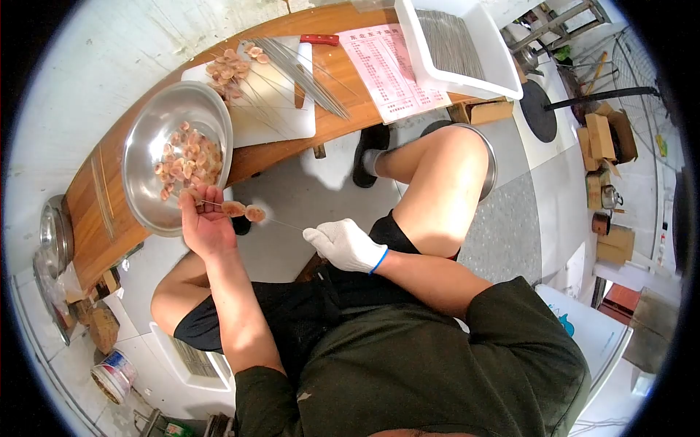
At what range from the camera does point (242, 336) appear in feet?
0.91

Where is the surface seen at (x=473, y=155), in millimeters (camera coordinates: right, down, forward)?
(209, -116, 325)

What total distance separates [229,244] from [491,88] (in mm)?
622

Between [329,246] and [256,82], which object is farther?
[256,82]

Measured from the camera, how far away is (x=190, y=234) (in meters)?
0.26

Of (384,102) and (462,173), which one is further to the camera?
(384,102)

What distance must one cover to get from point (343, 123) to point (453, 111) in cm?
58.5

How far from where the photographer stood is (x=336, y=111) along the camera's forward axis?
18.02 inches

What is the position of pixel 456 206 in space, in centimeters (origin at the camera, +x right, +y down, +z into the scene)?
(18.2, -2.9, 35.2)

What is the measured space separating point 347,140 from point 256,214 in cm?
54.1

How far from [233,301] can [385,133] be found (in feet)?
2.31

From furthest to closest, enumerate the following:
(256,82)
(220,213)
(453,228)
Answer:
(256,82) → (453,228) → (220,213)

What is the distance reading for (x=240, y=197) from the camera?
765mm

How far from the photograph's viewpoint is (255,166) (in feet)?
1.53

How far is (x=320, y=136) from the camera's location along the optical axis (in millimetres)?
464

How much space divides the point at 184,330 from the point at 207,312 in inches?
2.62

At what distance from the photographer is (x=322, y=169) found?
766mm

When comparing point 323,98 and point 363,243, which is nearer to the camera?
point 363,243

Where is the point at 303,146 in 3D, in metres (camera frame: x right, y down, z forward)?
(-0.103, -0.170, 0.467)

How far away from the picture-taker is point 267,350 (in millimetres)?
299

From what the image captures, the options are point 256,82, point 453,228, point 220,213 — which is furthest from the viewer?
point 256,82

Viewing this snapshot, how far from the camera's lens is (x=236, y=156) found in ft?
1.49

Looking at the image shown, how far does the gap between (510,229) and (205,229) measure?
1.19 m
